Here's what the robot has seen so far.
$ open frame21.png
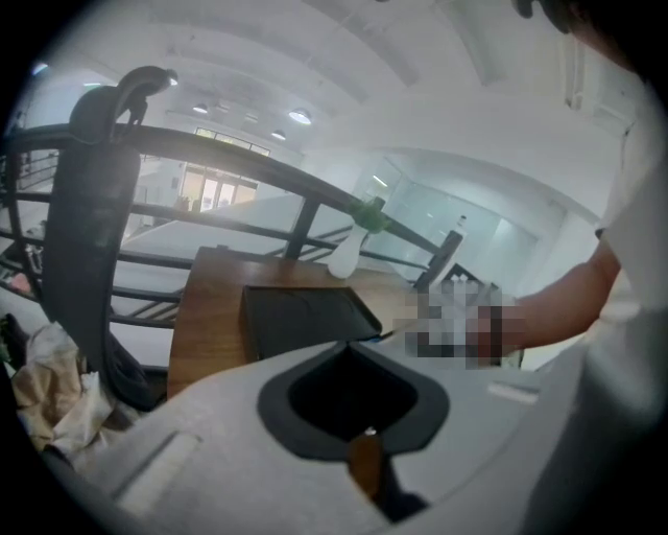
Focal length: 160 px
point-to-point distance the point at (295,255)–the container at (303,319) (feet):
1.4
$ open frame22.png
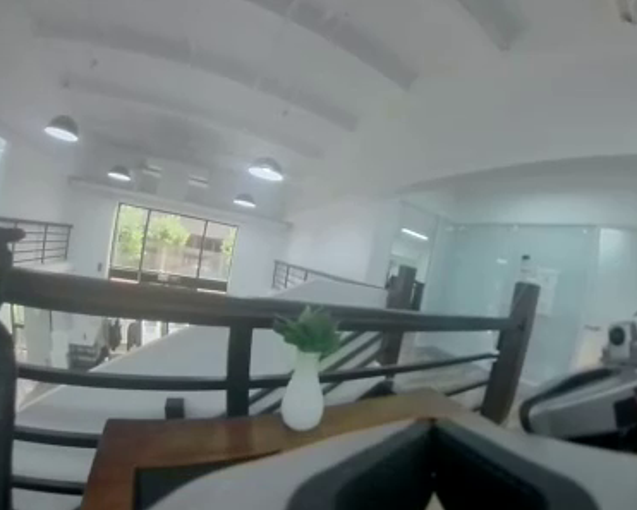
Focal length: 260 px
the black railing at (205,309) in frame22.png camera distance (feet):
2.1
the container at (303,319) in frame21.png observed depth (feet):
0.8
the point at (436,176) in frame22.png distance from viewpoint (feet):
7.6
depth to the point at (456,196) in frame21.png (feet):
9.9
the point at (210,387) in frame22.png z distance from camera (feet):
2.2
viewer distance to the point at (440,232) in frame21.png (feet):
11.0
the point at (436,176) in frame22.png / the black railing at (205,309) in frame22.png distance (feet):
7.7
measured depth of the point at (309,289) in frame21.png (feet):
1.0
